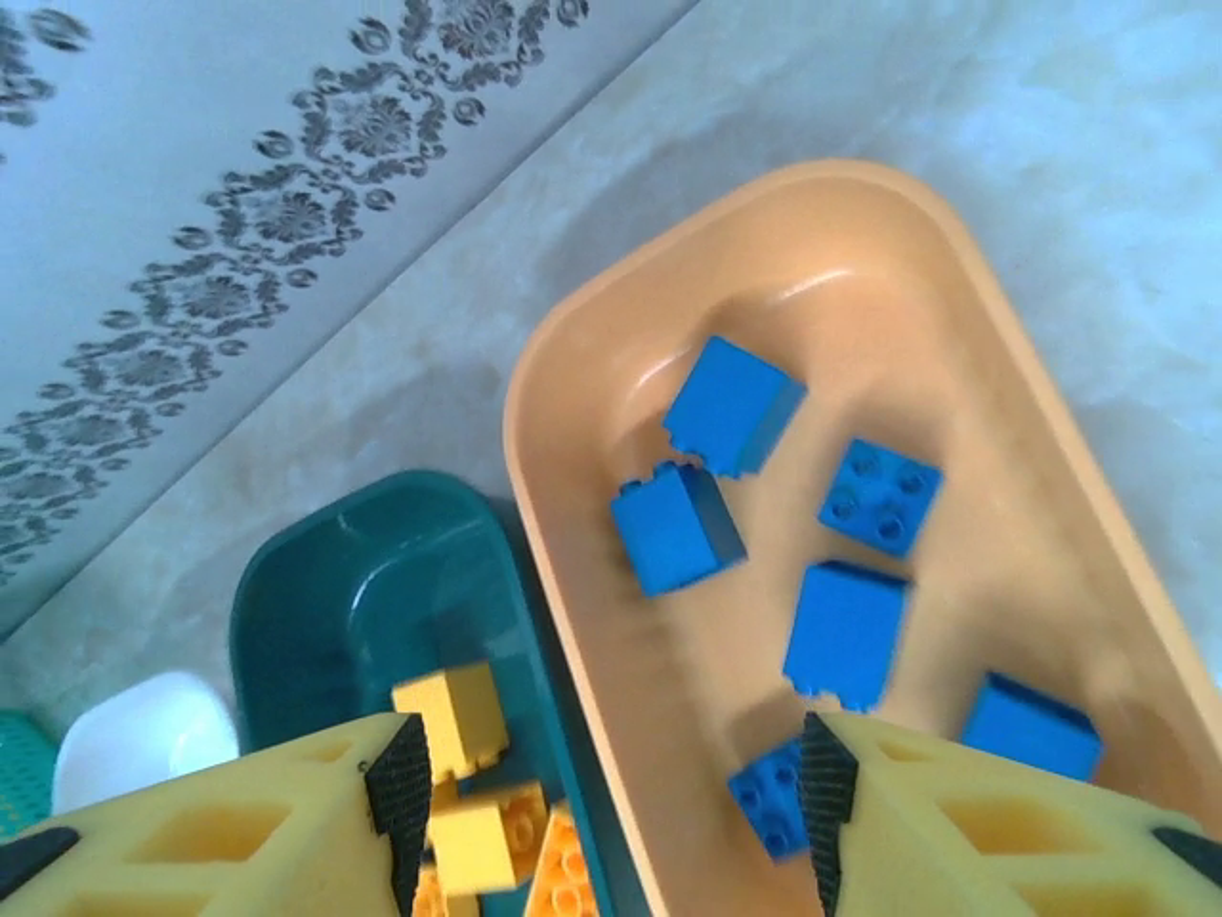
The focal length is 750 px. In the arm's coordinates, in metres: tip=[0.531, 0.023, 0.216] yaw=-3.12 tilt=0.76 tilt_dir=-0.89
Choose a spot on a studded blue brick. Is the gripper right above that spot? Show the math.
Studded blue brick: at (1020, 725)
Going straight down, the gripper lands at: (876, 632)
Error right in the image ≈ 0.038 m
Error up in the image ≈ -0.025 m
Image right, in the arm's axes = (cos(yaw), sin(yaw)) = (cos(-3.12), sin(-3.12)) = (-1.000, -0.022)
Image up, in the arm's axes = (-sin(yaw), cos(yaw)) = (0.022, -1.000)
Move = error right * image right + error up * image up = 0.038 * (-1.000, -0.022) + (-0.025) * (0.022, -1.000) = (-0.039, 0.024) m
New position = tip + move = (0.531, 0.023) + (-0.039, 0.024) = (0.492, 0.047) m
Length of the move = sqrt((-0.039)^2 + 0.024^2) = 0.046 m
Lined up (within 0.02 m)? 0.046 >= 0.02, so no
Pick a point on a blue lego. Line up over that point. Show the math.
Blue lego: at (736, 402)
Going straight down, the gripper lands at: (876, 632)
Error right in the image ≈ -0.043 m
Error up in the image ≈ 0.078 m
Image right, in the arm's axes = (cos(yaw), sin(yaw)) = (cos(-3.12), sin(-3.12)) = (-1.000, -0.022)
Image up, in the arm's axes = (-sin(yaw), cos(yaw)) = (0.022, -1.000)
Move = error right * image right + error up * image up = -0.043 * (-1.000, -0.022) + 0.078 * (0.022, -1.000) = (0.045, -0.077) m
New position = tip + move = (0.531, 0.023) + (0.045, -0.077) = (0.576, -0.054) m
Length of the move = sqrt(0.045^2 + (-0.077)^2) = 0.089 m
Already lined up (within 0.02 m)? 0.089 >= 0.02, so no
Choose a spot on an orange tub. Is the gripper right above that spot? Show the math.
Orange tub: at (837, 268)
Going straight down, the gripper lands at: (876, 632)
Error right in the image ≈ -0.012 m
Error up in the image ≈ 0.129 m
Image right, in the arm's axes = (cos(yaw), sin(yaw)) = (cos(-3.12), sin(-3.12)) = (-1.000, -0.022)
Image up, in the arm's axes = (-sin(yaw), cos(yaw)) = (0.022, -1.000)
Move = error right * image right + error up * image up = -0.012 * (-1.000, -0.022) + 0.129 * (0.022, -1.000) = (0.015, -0.129) m
New position = tip + move = (0.531, 0.023) + (0.015, -0.129) = (0.546, -0.106) m
Length of the move = sqrt(0.015^2 + (-0.129)^2) = 0.130 m
Lined up (within 0.02 m)? 0.130 >= 0.02, so no
